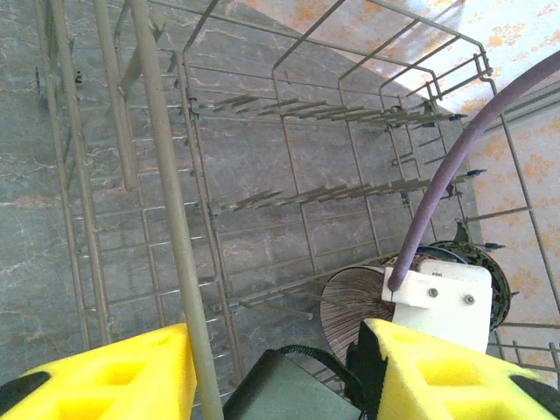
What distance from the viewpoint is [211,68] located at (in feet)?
1.309

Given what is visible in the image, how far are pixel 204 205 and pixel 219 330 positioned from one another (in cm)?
12.5

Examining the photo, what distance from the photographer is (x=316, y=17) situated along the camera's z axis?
49.3 cm

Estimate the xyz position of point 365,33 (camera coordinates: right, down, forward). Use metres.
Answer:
(0.137, -0.272, 0.524)

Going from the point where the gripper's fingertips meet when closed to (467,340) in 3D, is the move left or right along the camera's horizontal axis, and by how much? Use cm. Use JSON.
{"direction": "right", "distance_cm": 10.9}

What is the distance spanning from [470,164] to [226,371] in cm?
70.9

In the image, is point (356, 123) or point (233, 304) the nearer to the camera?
point (233, 304)

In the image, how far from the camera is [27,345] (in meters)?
0.249

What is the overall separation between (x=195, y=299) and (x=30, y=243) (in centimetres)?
25.0

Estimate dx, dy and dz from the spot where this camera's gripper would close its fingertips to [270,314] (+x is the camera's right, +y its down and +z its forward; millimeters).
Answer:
(-7, 76, 274)

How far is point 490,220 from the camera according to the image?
2.356ft

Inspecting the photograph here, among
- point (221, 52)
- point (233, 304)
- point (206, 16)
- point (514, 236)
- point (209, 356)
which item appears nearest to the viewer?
point (209, 356)

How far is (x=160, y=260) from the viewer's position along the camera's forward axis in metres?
0.317

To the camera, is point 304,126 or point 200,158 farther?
point 304,126

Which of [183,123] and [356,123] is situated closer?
[183,123]

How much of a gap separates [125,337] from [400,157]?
0.480 metres

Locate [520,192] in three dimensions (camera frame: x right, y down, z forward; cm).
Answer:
(48.8, -3.6, 68.1)

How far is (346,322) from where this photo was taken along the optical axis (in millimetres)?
358

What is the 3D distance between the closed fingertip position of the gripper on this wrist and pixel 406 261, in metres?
0.115

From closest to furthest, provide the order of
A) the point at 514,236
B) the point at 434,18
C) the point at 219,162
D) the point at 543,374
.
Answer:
the point at 219,162, the point at 434,18, the point at 543,374, the point at 514,236

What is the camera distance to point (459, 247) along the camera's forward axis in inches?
16.09

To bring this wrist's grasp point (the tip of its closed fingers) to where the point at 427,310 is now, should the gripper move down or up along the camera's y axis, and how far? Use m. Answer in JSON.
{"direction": "down", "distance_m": 0.025}

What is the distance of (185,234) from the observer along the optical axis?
0.274 feet

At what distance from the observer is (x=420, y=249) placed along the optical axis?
1.323 ft

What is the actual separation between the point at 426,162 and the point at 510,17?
0.240m

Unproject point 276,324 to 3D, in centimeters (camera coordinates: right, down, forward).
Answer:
(0.0, 12.1, 36.8)

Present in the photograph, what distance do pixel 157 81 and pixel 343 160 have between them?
430mm
